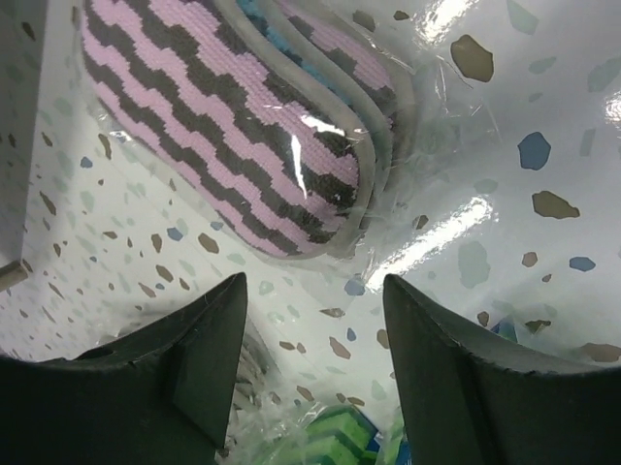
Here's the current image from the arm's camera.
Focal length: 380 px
shallower of the surface at (113, 357) and the surface at (597, 58): The surface at (113, 357).
camera-to-surface at (157, 193) distance: 274 mm.
further back: the surface at (165, 139) or the surface at (92, 105): The surface at (92, 105).
range to the surface at (592, 72): 136 mm.
camera depth of the surface at (309, 388): 308 mm.
the surface at (165, 139) → the surface at (597, 58) length: 171 mm.
